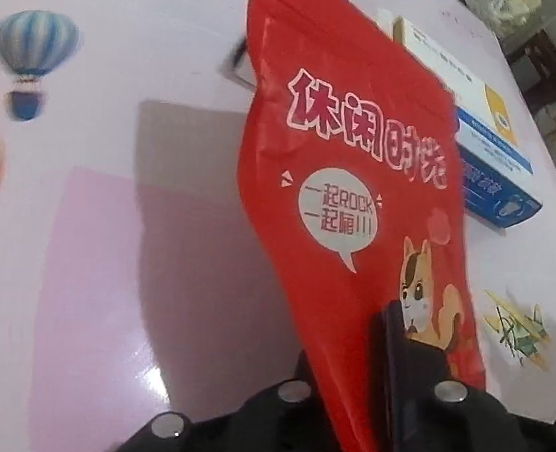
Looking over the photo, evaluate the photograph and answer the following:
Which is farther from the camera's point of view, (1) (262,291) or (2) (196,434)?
(1) (262,291)

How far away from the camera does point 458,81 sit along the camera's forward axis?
23.3 centimetres

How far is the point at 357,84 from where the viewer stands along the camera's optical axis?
4.86 inches

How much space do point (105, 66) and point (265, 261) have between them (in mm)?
103

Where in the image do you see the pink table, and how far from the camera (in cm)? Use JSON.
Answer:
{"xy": [107, 164], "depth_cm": 13.2}

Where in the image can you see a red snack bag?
(365, 164)

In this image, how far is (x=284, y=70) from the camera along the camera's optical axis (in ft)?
0.346

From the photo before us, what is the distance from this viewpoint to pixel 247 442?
0.065 meters

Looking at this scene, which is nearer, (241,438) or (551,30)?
(241,438)

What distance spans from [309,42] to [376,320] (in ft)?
0.269

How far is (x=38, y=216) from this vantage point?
11.2 cm

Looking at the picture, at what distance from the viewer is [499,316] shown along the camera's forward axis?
19.6 cm

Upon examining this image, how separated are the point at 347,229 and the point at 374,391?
0.044 m

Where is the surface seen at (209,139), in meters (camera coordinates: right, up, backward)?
(-0.028, 0.034, -0.160)

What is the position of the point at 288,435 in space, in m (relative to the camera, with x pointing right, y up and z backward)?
(0.000, -0.039, -0.070)

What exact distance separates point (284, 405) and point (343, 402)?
11 millimetres

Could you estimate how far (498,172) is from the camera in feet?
0.656

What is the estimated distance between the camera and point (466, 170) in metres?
0.202

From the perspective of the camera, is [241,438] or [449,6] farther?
[449,6]
